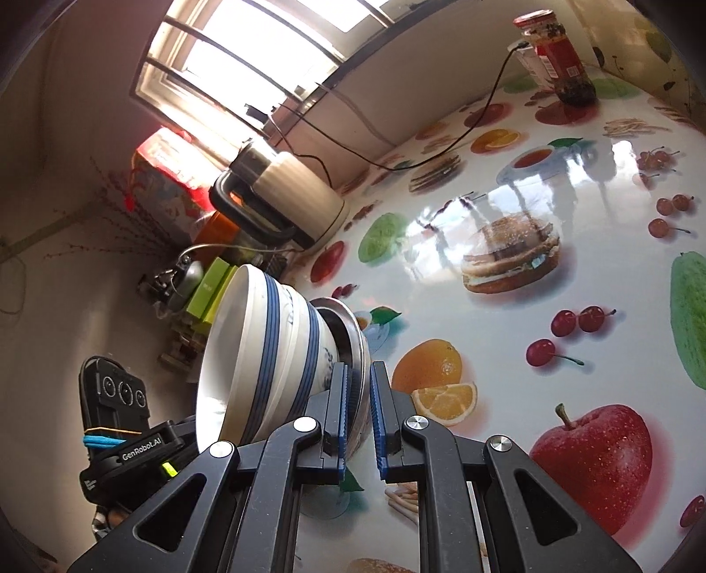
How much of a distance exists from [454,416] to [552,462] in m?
0.078

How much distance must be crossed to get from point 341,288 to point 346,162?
1.283ft

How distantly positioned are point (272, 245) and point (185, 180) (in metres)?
0.379

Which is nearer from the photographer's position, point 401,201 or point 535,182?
point 535,182

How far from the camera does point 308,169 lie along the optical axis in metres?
0.470

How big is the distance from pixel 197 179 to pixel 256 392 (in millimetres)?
702

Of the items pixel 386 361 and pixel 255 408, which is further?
pixel 386 361

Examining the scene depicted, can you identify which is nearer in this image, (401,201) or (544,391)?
(544,391)

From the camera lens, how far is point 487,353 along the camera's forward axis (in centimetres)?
17.2

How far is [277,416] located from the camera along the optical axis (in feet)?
0.344

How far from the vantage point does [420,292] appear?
255 mm

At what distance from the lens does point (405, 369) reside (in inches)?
8.63

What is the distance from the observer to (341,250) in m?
0.434

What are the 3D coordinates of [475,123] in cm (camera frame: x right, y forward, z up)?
(20.2, 34.6, 29.1)

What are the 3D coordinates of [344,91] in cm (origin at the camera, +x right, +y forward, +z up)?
(-1.6, 45.1, 44.2)

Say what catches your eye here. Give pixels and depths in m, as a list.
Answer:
- plain pale wall (388,92): 0.436 m

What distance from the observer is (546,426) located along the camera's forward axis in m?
0.114

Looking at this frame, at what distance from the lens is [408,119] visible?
477 millimetres
